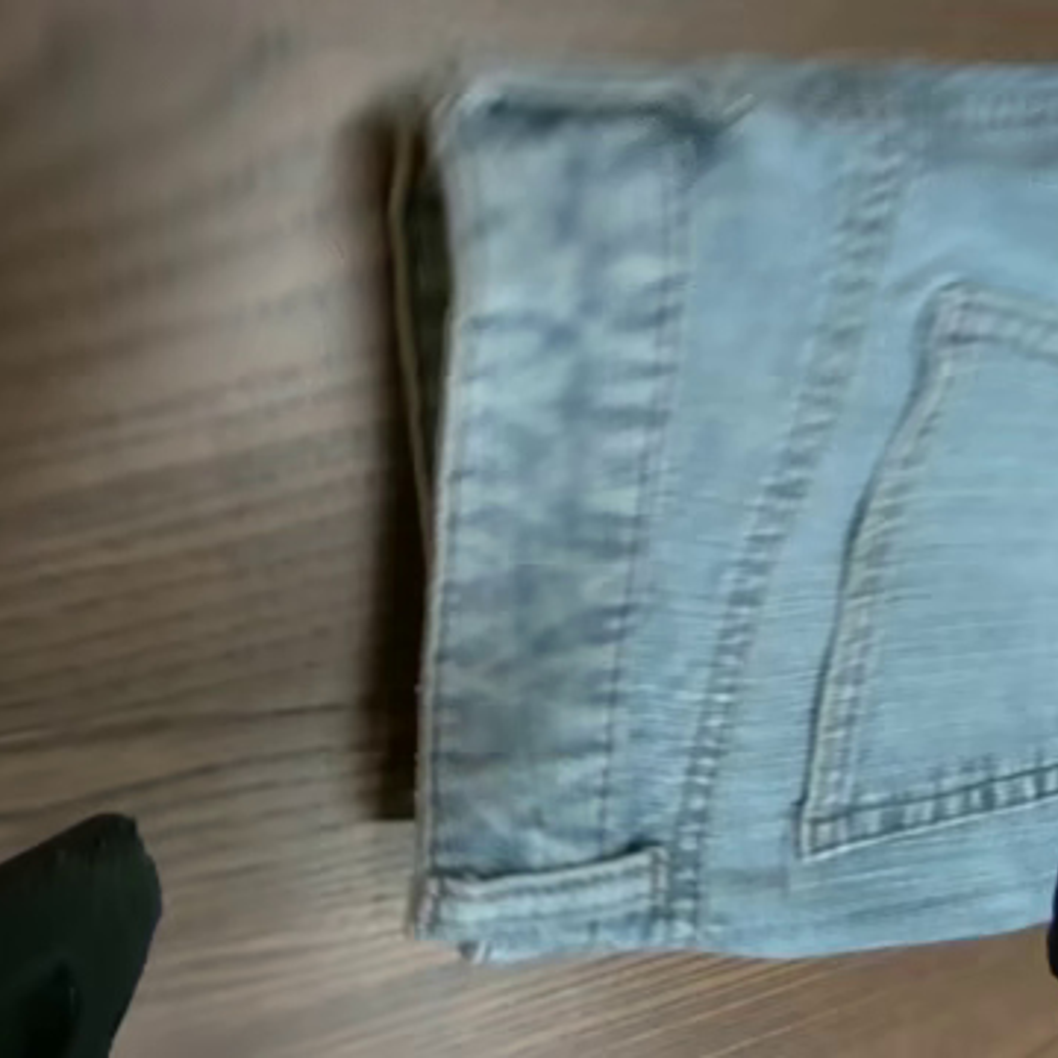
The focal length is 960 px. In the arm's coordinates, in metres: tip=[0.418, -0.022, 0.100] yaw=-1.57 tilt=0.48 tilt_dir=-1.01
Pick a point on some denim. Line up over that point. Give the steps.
Denim: pixel (985, 451)
Going straight down, the gripper lands at: (382, 592)
Gap right in the picture ~ 0.148 m
Gap up in the picture ~ 0.024 m
Picture right, in the arm's axes = (cos(yaw), sin(yaw)) = (cos(-1.57), sin(-1.57)) = (0.001, -1.000)
Picture up, in the arm's axes = (-sin(yaw), cos(yaw)) = (1.000, 0.001)
Move = gap right * picture right + gap up * picture up = 0.148 * (0.001, -1.000) + 0.024 * (1.000, 0.001) = (0.024, -0.148) m
Goal = tip + move = (0.418, -0.022) + (0.024, -0.148) = (0.442, -0.170) m
Distance to move = sqrt(0.024**2 + (-0.148)**2) = 0.150 m
Lined up before the move (within 0.02 m)? 0.150 >= 0.02, so no
